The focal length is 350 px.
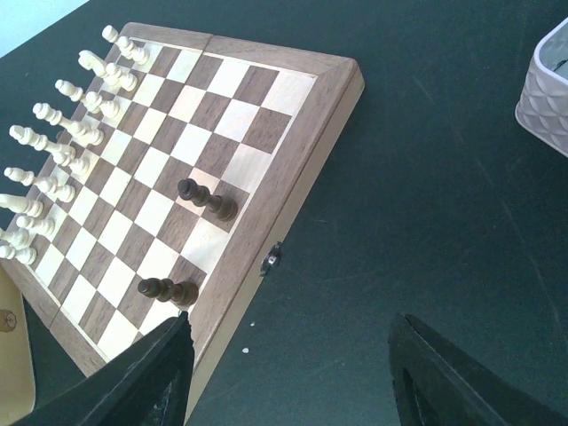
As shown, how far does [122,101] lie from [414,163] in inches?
10.87

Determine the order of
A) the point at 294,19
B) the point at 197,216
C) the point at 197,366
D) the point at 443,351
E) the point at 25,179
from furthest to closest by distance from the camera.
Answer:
the point at 25,179, the point at 294,19, the point at 197,216, the point at 197,366, the point at 443,351

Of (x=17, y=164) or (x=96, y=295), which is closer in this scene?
(x=96, y=295)

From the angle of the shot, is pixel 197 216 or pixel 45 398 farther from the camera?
pixel 45 398

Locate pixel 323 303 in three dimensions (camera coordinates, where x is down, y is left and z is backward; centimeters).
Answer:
(5.6, -2.7, -21.9)

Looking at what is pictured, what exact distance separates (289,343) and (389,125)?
6.22 inches

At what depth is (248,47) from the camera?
27.9cm

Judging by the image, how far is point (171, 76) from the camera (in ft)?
1.026

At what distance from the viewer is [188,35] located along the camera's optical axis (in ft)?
1.046

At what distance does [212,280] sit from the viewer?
0.758 ft

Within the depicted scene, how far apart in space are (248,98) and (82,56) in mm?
180

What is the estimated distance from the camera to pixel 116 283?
268 mm

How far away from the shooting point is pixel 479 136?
0.206 meters

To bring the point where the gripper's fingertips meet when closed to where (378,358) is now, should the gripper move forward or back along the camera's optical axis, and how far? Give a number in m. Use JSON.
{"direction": "forward", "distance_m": 0.100}

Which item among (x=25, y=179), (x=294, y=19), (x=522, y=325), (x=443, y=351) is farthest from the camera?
(x=25, y=179)

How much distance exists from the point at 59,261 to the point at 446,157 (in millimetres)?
324

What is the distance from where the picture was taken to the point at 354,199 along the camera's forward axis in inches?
9.04

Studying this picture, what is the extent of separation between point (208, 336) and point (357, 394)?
0.315 feet

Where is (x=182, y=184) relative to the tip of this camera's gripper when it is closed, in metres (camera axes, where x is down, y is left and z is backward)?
(-0.051, 0.060, -0.106)

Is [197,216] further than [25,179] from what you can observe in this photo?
No

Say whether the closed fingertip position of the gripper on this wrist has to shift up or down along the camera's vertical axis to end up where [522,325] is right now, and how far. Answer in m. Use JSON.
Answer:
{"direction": "down", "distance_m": 0.022}

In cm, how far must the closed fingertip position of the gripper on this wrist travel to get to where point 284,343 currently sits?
13.6

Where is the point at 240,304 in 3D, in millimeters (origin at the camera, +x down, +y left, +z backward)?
(61, 26, -233)

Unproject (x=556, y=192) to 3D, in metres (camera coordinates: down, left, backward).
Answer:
(-0.012, -0.146, -0.181)

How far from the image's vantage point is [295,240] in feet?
0.788

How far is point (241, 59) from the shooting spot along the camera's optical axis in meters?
0.279
